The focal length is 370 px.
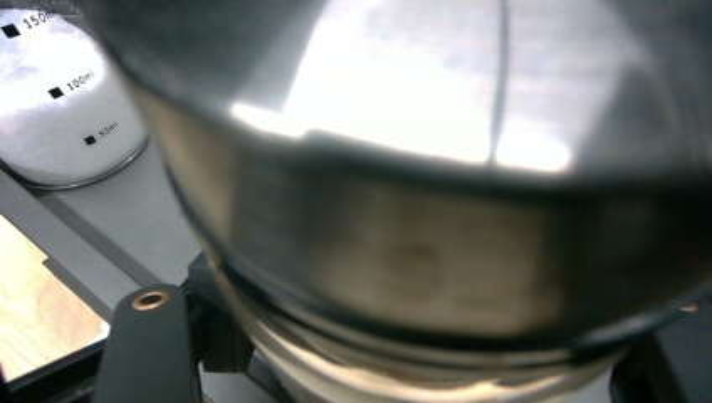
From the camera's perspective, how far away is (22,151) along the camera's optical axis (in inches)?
5.91

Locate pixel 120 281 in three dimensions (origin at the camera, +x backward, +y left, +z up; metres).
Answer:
(-0.114, 0.074, -0.025)

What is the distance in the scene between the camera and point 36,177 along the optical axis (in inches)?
6.17

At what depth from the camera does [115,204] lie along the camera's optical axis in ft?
0.525

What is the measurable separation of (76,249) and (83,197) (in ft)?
0.155

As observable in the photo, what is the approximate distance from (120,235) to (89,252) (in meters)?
0.025

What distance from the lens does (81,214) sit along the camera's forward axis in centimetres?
15.5

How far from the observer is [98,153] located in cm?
16.3

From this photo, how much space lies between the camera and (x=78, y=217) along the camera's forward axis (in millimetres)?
153

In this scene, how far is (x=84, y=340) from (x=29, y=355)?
0.032 meters

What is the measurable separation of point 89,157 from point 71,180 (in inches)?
0.53

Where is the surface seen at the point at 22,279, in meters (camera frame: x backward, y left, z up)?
(-0.269, 0.247, -0.058)

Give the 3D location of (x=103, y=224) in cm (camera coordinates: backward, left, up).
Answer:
(-15.3, 10.6, -1.0)

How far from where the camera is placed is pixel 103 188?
16.5cm

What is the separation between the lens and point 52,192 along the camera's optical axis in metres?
0.161

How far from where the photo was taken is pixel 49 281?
10.60 inches
